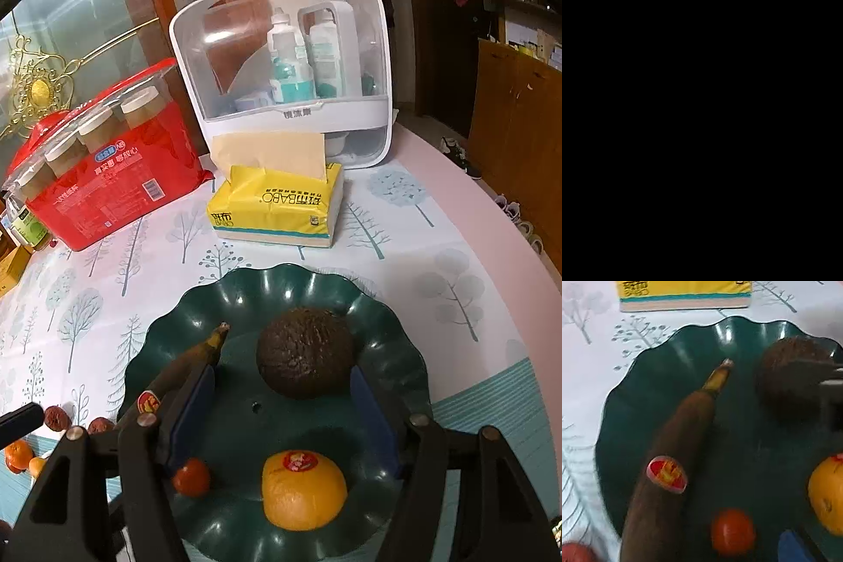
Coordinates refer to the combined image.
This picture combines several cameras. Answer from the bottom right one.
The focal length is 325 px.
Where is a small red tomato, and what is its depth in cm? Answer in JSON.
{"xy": [733, 531], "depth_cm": 17.9}
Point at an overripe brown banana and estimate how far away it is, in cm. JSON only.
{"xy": [668, 485], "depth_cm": 18.4}
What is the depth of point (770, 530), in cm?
19.9
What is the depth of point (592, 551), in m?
0.188
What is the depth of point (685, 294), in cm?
29.6
